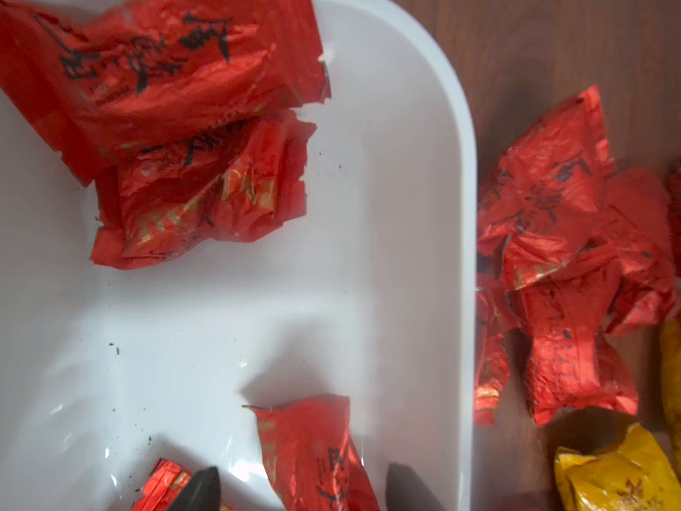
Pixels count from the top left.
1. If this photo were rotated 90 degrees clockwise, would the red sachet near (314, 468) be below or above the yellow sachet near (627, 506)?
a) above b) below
a
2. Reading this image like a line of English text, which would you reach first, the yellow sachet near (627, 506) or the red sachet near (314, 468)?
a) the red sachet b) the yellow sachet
a
